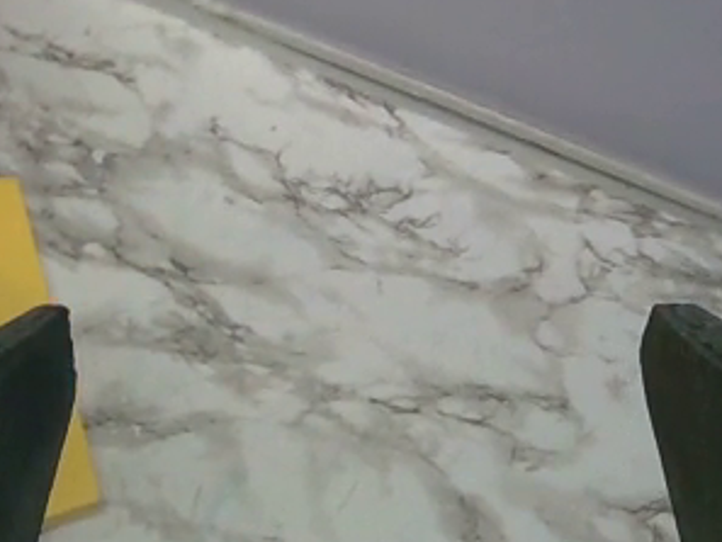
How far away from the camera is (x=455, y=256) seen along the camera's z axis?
0.645 m

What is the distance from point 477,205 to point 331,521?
0.821 feet

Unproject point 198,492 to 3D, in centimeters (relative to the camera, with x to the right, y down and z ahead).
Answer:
(-8.7, 11.8, 52.7)

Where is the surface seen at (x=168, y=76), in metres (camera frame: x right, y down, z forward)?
(-0.137, -0.139, 0.682)

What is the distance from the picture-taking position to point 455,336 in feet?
2.007

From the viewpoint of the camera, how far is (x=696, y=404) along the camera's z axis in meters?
0.125

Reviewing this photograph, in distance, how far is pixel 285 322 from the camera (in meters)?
0.594

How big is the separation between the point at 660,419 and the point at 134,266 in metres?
0.488

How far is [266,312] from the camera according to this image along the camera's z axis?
594 millimetres

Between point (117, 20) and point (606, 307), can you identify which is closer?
point (606, 307)

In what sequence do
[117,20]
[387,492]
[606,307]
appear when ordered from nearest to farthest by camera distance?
[387,492] → [606,307] → [117,20]

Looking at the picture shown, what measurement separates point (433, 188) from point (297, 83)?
130 millimetres

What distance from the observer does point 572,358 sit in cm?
61.9

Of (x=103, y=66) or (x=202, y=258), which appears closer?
(x=202, y=258)

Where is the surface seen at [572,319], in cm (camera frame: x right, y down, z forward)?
(14.1, 3.2, 63.6)

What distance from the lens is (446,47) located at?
0.707 m

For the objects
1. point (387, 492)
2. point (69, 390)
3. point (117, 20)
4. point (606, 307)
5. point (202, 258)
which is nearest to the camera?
point (69, 390)

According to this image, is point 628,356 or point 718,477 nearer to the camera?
point 718,477

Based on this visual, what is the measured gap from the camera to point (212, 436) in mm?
546

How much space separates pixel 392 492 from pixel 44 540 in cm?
18.4

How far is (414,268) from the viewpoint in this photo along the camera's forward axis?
2.079 ft

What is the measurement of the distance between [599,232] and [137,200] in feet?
1.052

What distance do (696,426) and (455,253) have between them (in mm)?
523
